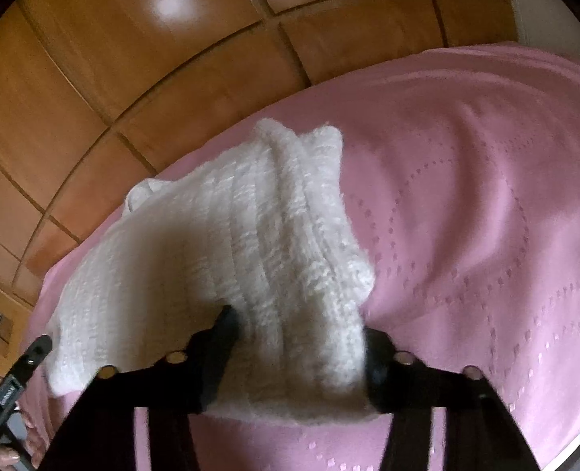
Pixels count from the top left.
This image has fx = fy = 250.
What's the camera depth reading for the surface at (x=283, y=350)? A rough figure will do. About 10 centimetres.
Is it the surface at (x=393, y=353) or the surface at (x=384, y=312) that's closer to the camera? It's the surface at (x=393, y=353).
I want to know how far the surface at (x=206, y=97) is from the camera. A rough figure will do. About 46 centimetres from the camera.
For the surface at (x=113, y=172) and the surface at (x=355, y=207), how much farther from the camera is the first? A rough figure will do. About 33 centimetres.
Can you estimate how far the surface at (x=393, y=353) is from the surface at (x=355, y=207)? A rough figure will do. About 12 centimetres, straight-line.
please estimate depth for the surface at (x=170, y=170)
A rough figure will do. Close to 47 centimetres.
